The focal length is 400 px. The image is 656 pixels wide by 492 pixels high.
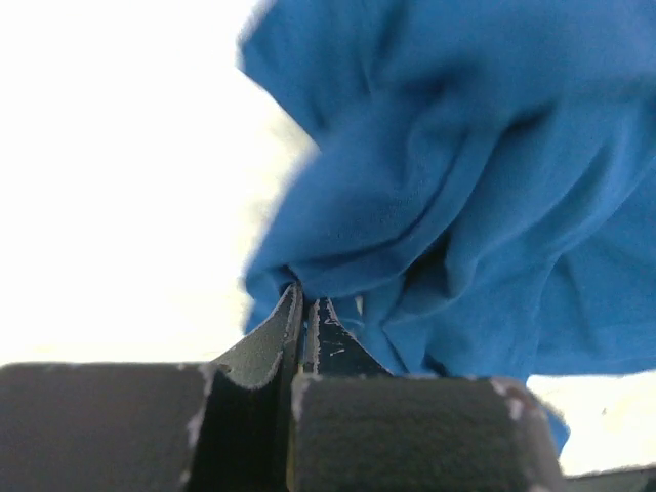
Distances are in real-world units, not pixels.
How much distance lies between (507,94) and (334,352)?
112 millimetres

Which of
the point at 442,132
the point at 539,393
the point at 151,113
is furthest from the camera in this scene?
the point at 539,393

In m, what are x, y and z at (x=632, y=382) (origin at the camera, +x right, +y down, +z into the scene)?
(0.227, 0.099, 0.294)

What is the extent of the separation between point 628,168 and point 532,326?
96mm

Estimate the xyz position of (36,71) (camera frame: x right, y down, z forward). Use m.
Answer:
(-0.115, -0.071, 0.158)

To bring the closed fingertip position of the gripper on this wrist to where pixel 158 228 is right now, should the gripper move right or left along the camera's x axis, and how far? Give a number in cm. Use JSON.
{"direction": "left", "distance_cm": 7.5}

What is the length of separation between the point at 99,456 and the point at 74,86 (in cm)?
17.8

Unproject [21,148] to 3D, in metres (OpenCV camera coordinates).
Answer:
(-0.130, -0.043, 0.168)

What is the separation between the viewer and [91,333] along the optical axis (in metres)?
0.21

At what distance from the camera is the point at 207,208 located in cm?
19.1

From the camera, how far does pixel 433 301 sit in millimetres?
185

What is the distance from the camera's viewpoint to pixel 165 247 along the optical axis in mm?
196

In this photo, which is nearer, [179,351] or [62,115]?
[62,115]

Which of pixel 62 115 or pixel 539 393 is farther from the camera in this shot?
pixel 539 393

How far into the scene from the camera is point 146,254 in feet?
0.64

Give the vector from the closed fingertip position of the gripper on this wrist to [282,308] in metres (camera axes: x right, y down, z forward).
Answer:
(-0.007, 0.000, -0.030)

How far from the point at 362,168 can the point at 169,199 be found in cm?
9.3

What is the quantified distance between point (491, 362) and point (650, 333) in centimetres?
8.9

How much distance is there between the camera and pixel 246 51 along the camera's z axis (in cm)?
16.5

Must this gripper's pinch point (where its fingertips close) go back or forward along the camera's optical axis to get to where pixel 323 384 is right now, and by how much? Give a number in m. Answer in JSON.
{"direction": "back", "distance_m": 0.117}

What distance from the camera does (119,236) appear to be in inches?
7.50

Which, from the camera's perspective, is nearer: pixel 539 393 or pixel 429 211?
pixel 429 211

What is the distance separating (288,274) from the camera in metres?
0.17

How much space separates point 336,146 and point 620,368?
234mm

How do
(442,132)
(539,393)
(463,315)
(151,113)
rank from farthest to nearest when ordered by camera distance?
(539,393) > (463,315) > (151,113) > (442,132)

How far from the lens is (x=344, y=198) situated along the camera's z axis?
6.21 inches

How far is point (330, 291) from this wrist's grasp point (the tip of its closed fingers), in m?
0.02
